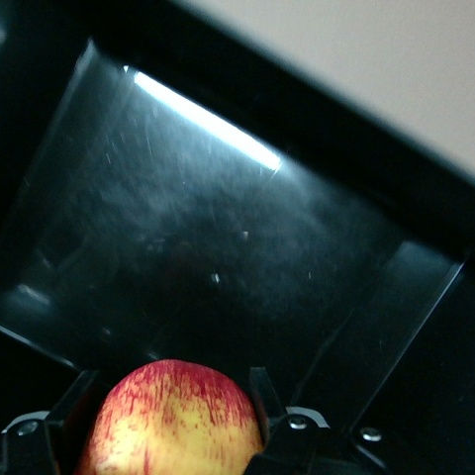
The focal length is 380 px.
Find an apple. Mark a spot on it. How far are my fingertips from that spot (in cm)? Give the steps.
Where the fingertips would meet: at (175, 386), depth ≈ 16.4 cm
Apple: at (172, 421), depth ≈ 11.4 cm
Forward = object depth − fingertip depth = 11.4 − 16.4 = -5.0 cm
Right of the fingertips ≈ 0.2 cm
Down from the fingertips ≈ -0.9 cm
Straight-line distance = √(forward² + right² + down²) = √((-5.0)² + 0.2² + (-0.9)²) = 5.1 cm
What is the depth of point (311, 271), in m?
0.27
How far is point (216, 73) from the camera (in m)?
0.21
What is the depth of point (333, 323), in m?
0.28
